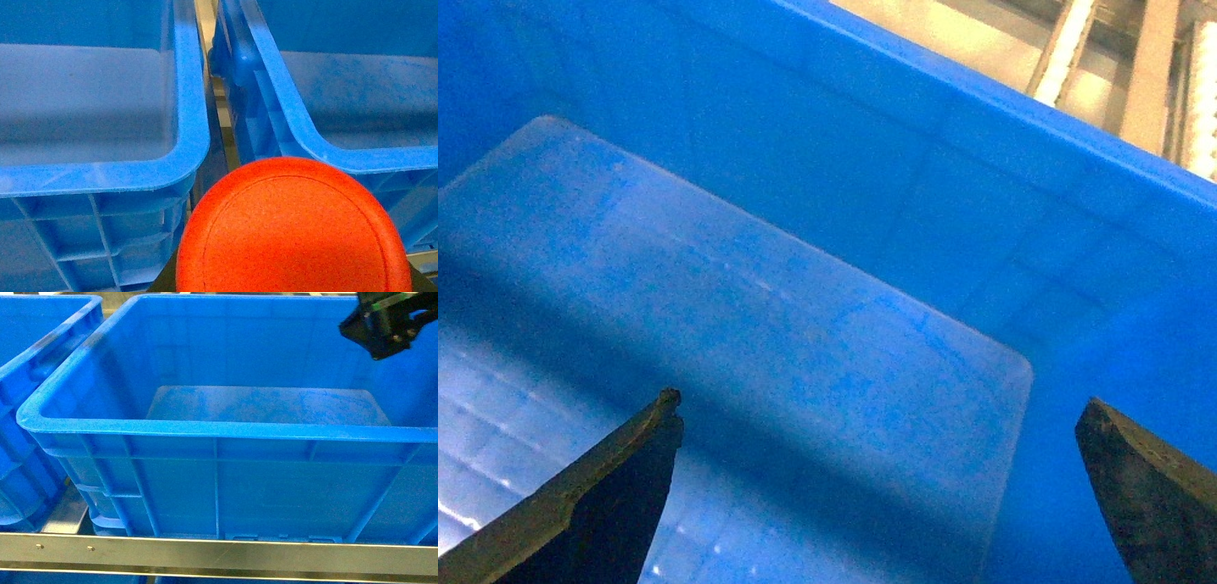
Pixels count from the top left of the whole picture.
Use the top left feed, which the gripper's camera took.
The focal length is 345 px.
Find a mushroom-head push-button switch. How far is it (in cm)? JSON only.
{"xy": [292, 241], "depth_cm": 6.6}
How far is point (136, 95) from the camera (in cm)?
39.5
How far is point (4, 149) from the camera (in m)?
0.327
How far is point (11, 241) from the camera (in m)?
0.161
